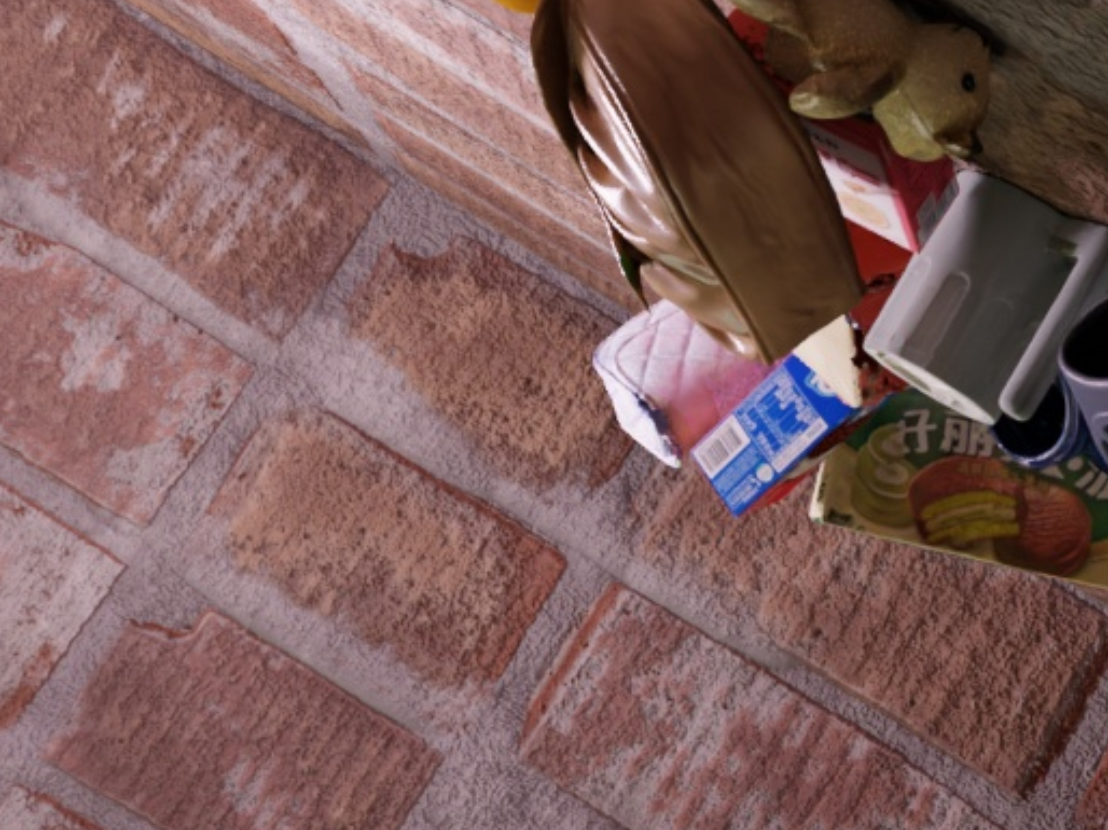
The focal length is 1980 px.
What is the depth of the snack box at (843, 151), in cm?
94.9
